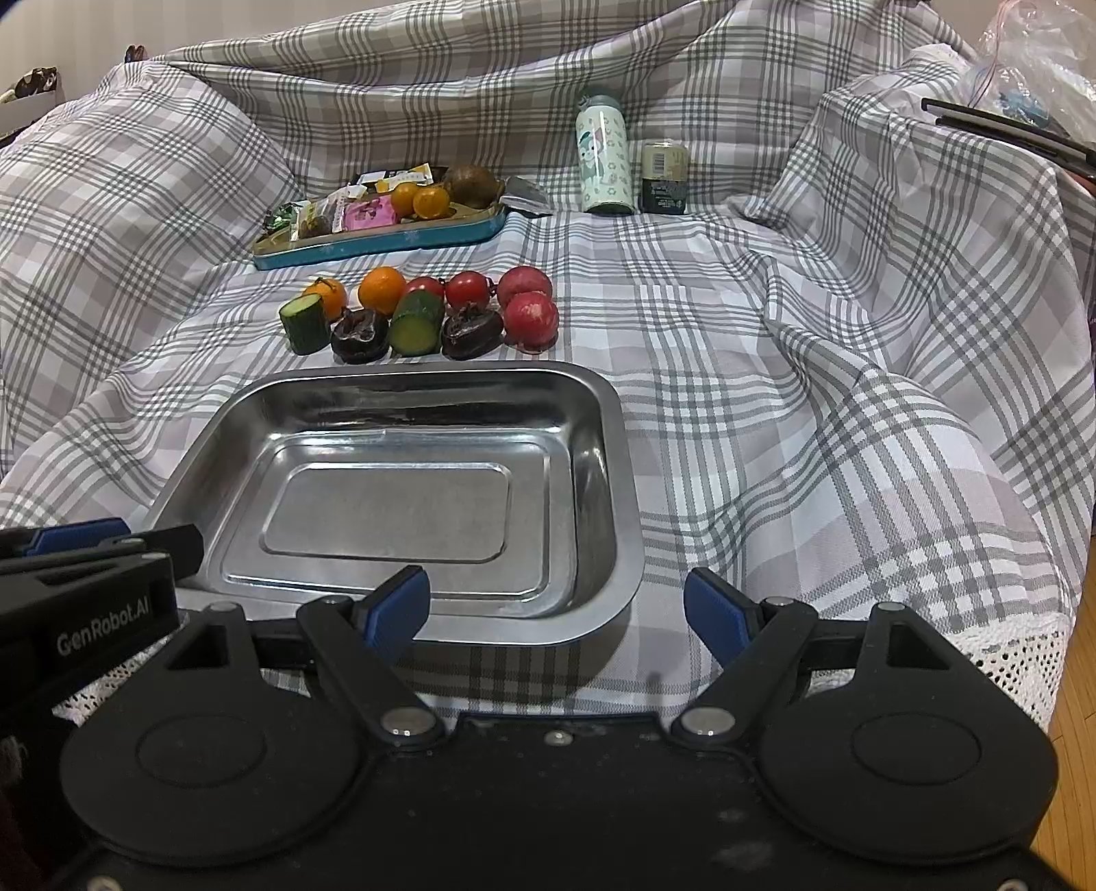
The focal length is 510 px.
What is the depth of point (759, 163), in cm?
52.7
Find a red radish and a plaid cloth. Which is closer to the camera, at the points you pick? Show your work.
Red radish: at (522, 279), depth ≈ 34.7 cm
Plaid cloth: at (847, 360), depth ≈ 22.0 cm
Comparison: 22.0 < 34.7
Answer: plaid cloth
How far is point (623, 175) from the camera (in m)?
0.538
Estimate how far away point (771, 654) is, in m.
0.071
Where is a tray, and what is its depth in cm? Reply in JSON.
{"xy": [492, 474], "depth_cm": 27.8}
